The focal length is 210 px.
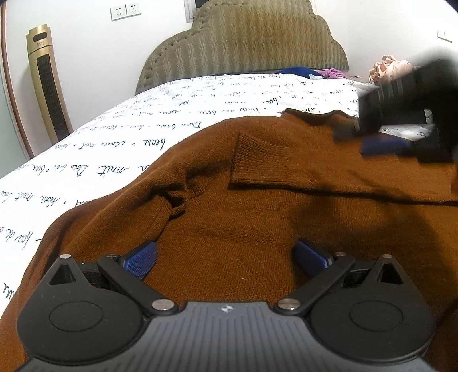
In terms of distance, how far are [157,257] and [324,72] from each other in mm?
1349

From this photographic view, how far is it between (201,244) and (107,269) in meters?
0.083

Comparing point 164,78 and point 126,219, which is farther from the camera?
point 164,78

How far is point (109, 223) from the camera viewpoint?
0.139 meters

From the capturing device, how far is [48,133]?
28.45 inches

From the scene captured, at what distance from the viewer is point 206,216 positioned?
173mm

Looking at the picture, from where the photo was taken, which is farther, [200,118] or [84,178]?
[200,118]

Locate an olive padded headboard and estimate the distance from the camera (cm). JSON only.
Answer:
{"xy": [243, 43], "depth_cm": 117.8}

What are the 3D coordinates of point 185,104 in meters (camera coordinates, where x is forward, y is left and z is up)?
(0.438, 0.091, 0.190)

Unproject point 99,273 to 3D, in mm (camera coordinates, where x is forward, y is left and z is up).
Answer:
(75, 55, -36)

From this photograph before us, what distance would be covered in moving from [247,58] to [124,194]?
1.439m

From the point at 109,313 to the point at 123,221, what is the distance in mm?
105

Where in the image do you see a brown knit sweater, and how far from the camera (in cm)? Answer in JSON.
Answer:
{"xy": [257, 206], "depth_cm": 17.8}

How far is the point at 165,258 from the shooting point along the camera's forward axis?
0.140 meters

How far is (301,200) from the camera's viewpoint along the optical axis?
0.589 ft

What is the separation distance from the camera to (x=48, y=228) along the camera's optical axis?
12.8 centimetres

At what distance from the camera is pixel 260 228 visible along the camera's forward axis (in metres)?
0.159

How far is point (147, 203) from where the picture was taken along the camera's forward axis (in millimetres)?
162

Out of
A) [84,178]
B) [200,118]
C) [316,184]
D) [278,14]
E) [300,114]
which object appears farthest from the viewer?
[278,14]
